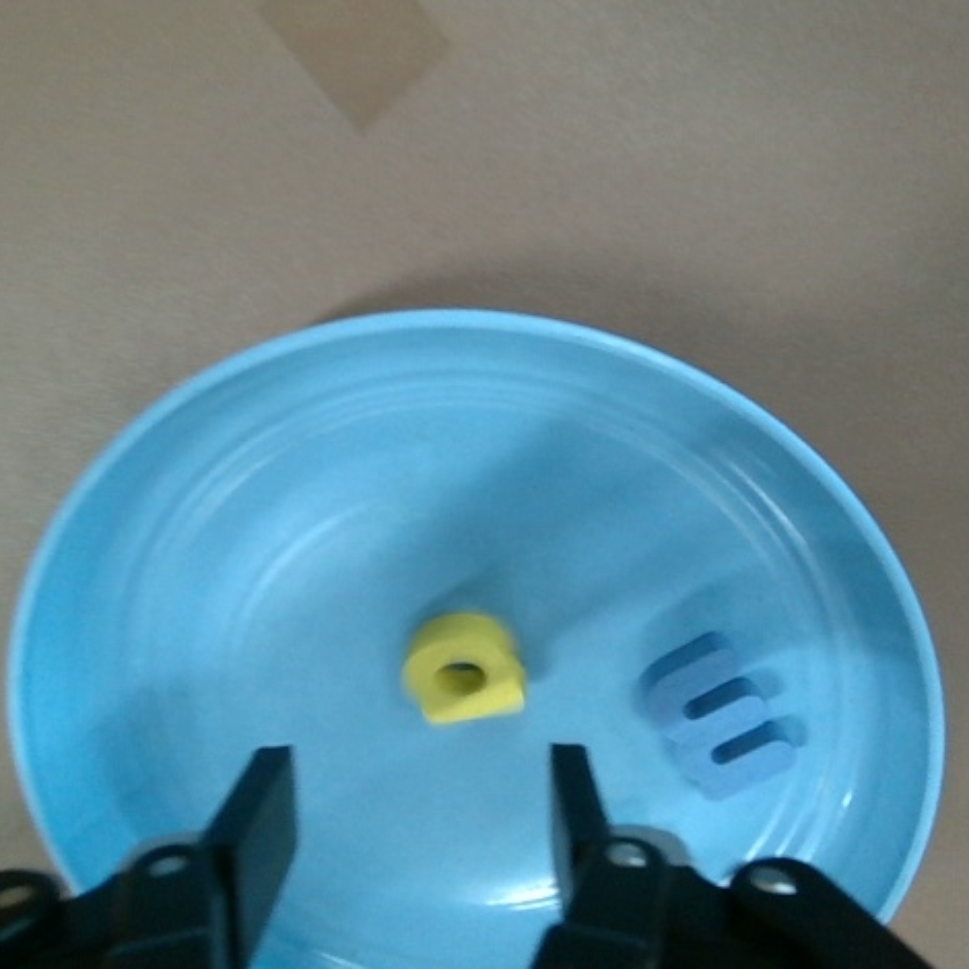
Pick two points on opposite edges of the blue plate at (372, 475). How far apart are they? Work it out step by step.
Physical size ≈ 18.2 cm
Edge pixels: (15, 640), (928, 640)
Size in the image = 928 − 15 = 913 px
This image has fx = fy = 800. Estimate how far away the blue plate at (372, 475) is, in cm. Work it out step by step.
Distance from the camera = focal length × physical size / size in the image = 800 × 18.2 / 913 = 15.9 cm
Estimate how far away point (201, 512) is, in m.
0.170
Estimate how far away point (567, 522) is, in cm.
17.0
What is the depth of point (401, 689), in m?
0.185
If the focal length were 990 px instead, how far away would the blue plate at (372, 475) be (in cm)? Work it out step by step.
Distance from the camera = focal length × physical size / size in the image = 990 × 18.2 / 913 = 19.7 cm
